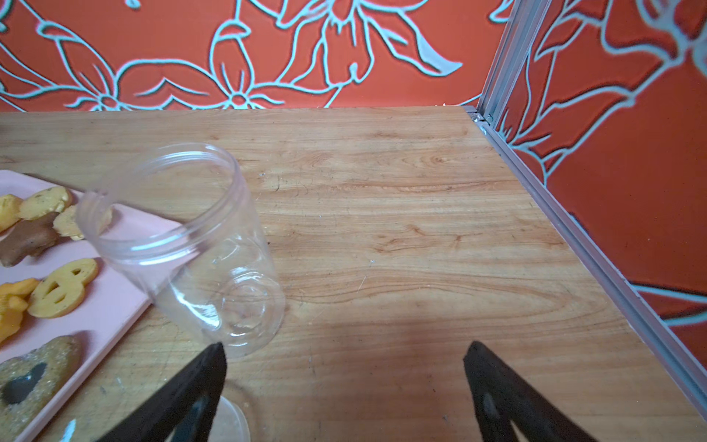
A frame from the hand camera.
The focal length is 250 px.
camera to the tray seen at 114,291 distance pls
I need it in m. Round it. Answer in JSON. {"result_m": 0.20}
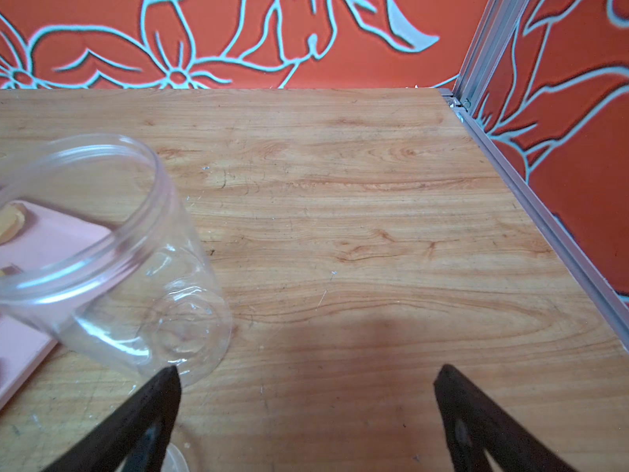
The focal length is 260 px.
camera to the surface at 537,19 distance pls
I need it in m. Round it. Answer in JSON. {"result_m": 0.33}
